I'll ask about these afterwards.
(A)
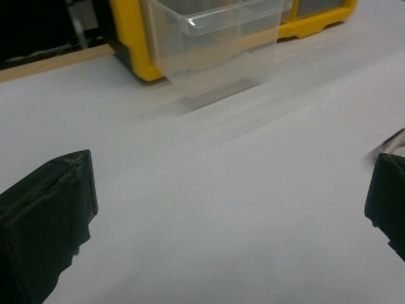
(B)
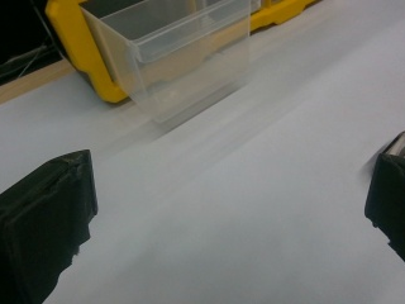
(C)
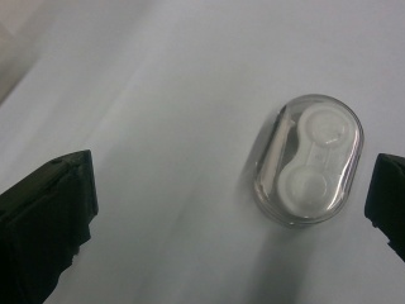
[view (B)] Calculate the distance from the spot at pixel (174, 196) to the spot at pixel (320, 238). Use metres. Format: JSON {"estimate_m": 0.110}
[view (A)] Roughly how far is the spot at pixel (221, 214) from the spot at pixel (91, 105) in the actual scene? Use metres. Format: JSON {"estimate_m": 0.204}
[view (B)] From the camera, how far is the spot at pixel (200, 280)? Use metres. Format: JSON {"estimate_m": 0.174}
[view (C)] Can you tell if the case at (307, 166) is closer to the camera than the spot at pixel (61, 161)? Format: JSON {"estimate": false}
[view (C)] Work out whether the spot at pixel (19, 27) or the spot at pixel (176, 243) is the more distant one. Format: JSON {"estimate": "spot at pixel (19, 27)"}
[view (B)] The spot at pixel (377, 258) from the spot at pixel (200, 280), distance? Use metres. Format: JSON {"estimate_m": 0.112}
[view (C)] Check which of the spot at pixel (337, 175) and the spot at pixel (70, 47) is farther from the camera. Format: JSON {"estimate": "spot at pixel (70, 47)"}
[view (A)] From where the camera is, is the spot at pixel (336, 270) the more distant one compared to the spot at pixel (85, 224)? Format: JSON {"estimate": true}
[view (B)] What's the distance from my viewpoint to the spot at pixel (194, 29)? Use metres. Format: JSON {"estimate_m": 0.200}
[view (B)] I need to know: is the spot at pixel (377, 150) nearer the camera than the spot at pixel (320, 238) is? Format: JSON {"estimate": false}
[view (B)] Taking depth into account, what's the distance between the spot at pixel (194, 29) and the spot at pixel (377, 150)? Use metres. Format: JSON {"estimate_m": 0.176}
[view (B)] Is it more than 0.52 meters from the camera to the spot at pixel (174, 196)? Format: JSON {"estimate": false}
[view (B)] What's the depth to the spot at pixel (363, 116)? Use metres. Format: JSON {"estimate_m": 0.251}
